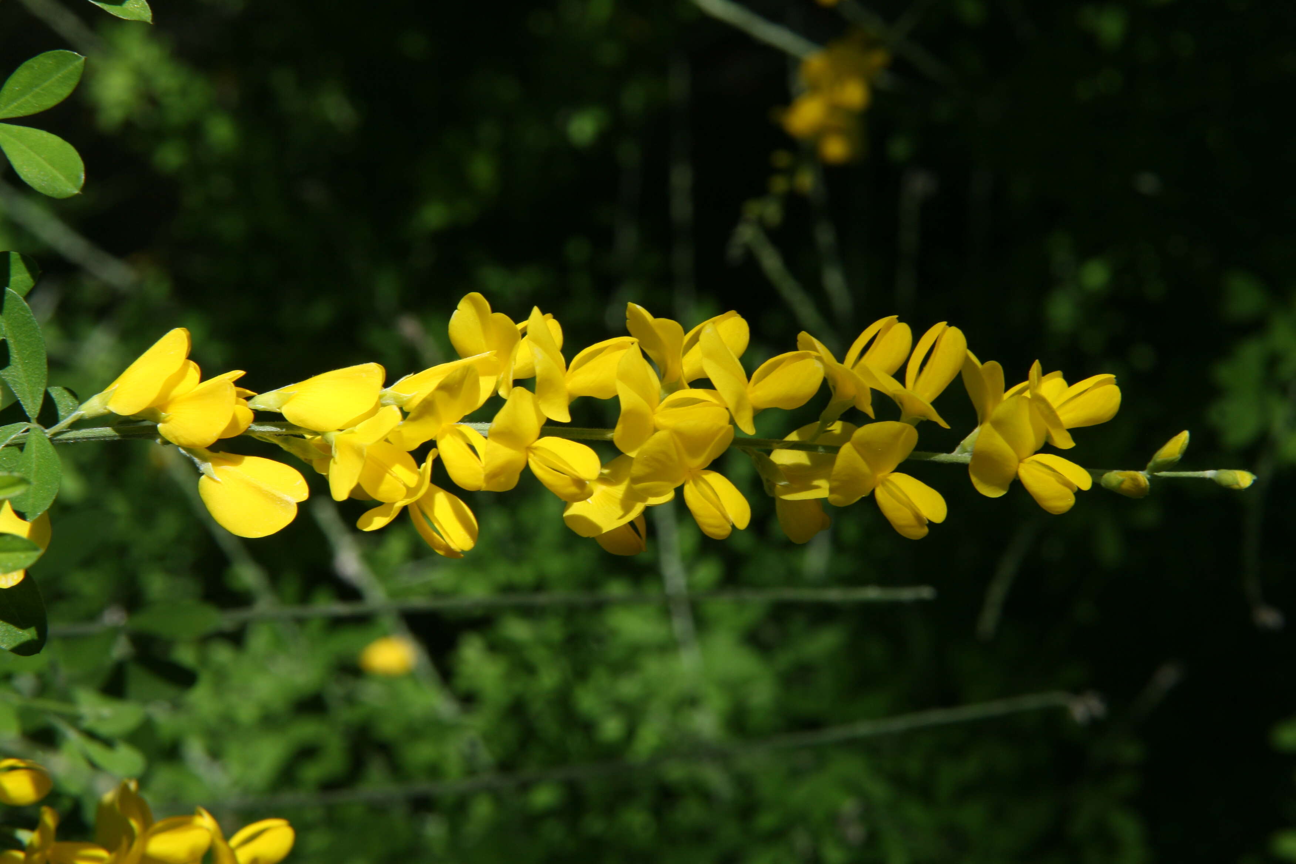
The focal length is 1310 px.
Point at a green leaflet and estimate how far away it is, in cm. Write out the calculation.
Location: (38, 474)
Edges: (35, 517), (40, 428)
Apparent size = √((40 - 35)² + (517 - 428)²) = 89 px
Physical size ≈ 1.1 cm
Distance = focal length · physical size / apparent size = 1310 · 1.1 / 89 = 16.2 cm
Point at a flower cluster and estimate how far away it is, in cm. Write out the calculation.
Location: (645, 433)
Edges: (86, 409), (1112, 409)
Apparent size = 1112 - 86 = 1026 px
Physical size ≈ 13.8 cm
Distance = focal length · physical size / apparent size = 1310 · 13.8 / 1026 = 17.6 cm
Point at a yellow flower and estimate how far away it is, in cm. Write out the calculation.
Location: (328, 398)
Edges: (250, 407), (381, 389)
Apparent size = √((381 - 250)² + (407 - 389)²) = 132 px
Physical size ≈ 1.7 cm
Distance = focal length · physical size / apparent size = 1310 · 1.7 / 132 = 16.9 cm
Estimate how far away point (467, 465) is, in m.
0.17
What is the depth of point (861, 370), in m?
0.18
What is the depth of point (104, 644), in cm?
24.4
